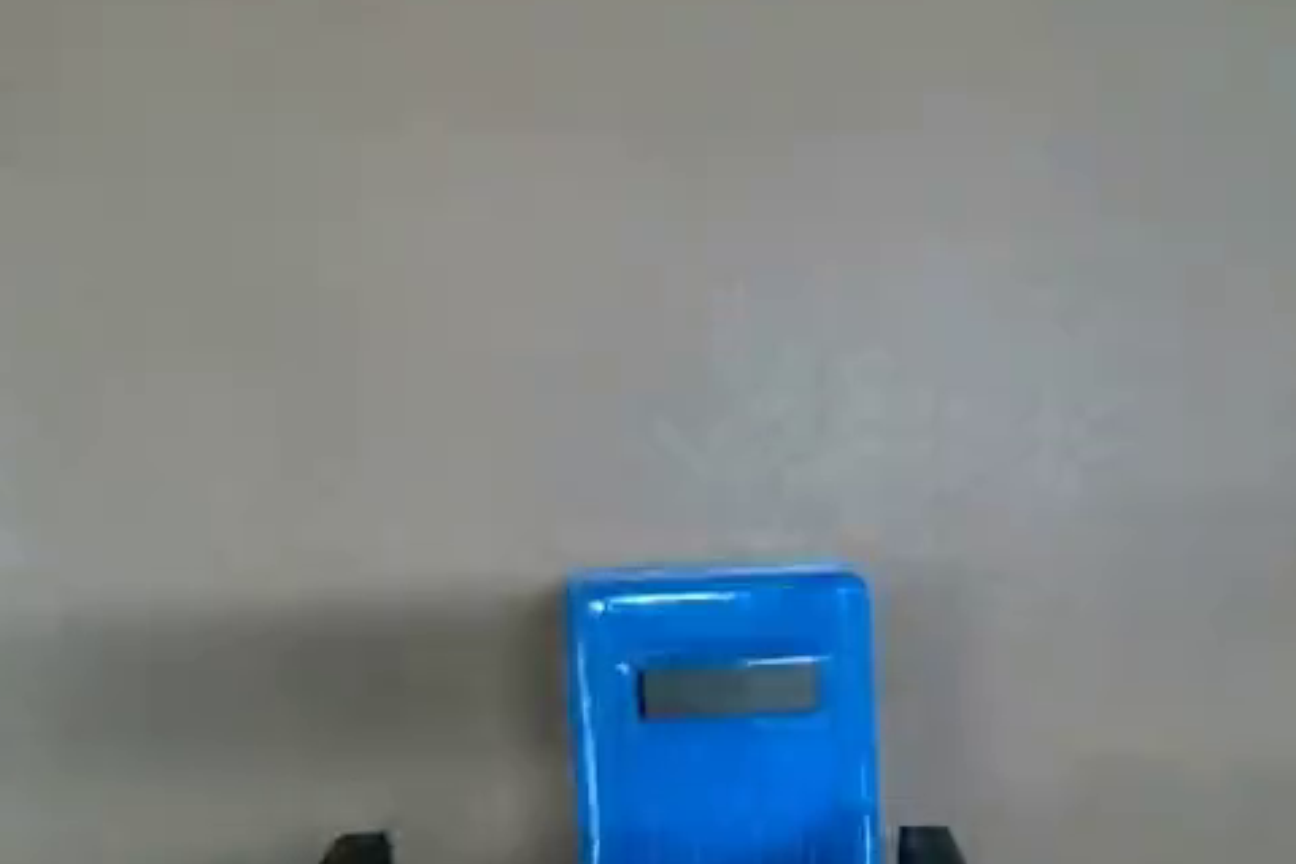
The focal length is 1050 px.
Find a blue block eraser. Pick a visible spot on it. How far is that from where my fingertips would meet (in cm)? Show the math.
Where the fingertips would meet: at (653, 851), depth ≈ 15.6 cm
Blue block eraser: at (722, 681), depth ≈ 17.2 cm
Ahead = object depth − fingertip depth = 17.2 − 15.6 = 1.6 cm
Right of the fingertips ≈ 1.0 cm
Down from the fingertips ≈ -2.2 cm
Distance = √(ahead² + right² + down²) = √(1.6² + 1.0² + (-2.2)²) = 2.9 cm
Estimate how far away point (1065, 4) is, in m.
0.218
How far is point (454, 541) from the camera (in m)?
0.207
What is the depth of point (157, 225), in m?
0.207
